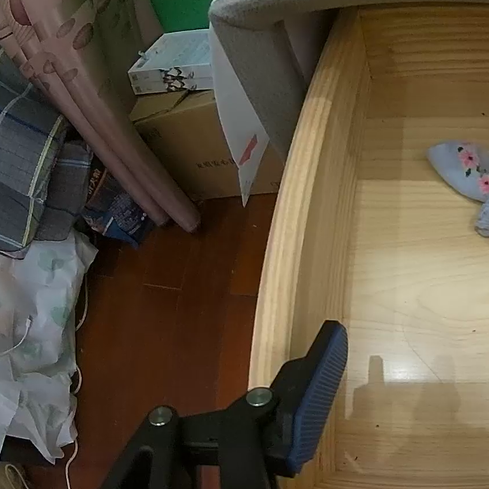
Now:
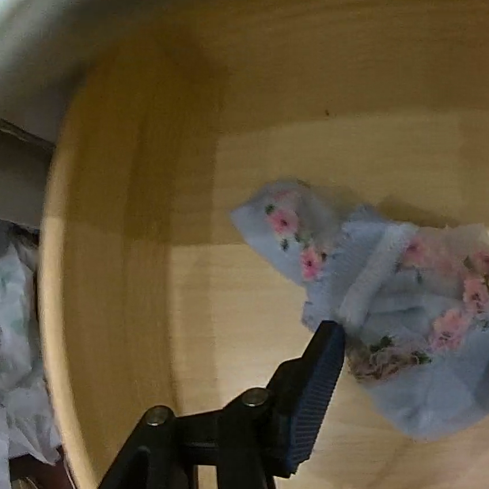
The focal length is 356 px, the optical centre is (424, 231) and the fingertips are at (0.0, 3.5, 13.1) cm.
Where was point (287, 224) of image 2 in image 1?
[472, 159]
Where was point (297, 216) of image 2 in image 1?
[478, 157]
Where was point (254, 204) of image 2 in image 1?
[448, 144]
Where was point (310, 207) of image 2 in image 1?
[483, 156]
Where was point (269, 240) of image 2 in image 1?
[457, 170]
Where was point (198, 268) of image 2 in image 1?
[389, 195]
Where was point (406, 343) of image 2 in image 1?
out of view
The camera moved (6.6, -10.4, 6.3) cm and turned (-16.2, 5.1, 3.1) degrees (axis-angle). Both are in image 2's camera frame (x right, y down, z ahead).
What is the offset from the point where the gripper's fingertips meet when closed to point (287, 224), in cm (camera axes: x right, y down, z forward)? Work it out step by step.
Match in image 1: (472, 159)
Lens distortion: small
Without the rotation = (472, 159) rotated by (16.2, -5.1, -3.1) degrees = (436, 44)
Shift in y = 44 - 224 = -180 px
Pixels from centre = 44 - 231 = -187 px
Depth = (focal length × move down - pixels from centre × move ahead) / shift = (356 × (-10.4) - (-187) × 6.3) / (-180) = (-3702.4 - (-1178.1)) / (-180) = -2524.3 / (-180) = 14.0 cm
Right of the camera ≈ -5.7 cm
Down from the camera ≈ -0.3 cm
From the fingertips = (right, down, depth) - fingertips = (-5.7, -0.3, 14.0) - (0.0, 3.5, 13.1) = (-5.7, -3.8, 0.9) cm
If I closed now, would that point be between the fingertips? no
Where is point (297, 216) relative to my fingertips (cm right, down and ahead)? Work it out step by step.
Match in image 1: (478, 157)
Lens distortion: small
Without the rotation = (478, 157) rotated by (16.2, -5.1, -3.1) degrees = (442, 41)
Shift in y = 41 - 216 = -175 px
Pixels from centre = 41 - 231 = -190 px
Depth = (focal length × move down - pixels from centre × move ahead) / shift = (356 × (-10.4) - (-190) × 6.3) / (-175) = (-3702.4 - (-1197)) / (-175) = -2505.4 / (-175) = 14.3 cm
Right of the camera ≈ -5.3 cm
Down from the camera ≈ -0.6 cm
From the fingertips = (right, down, depth) - fingertips = (-5.3, -0.6, 14.3) - (0.0, 3.5, 13.1) = (-5.3, -4.1, 1.2) cm
If I closed now, would that point be between the fingertips? no
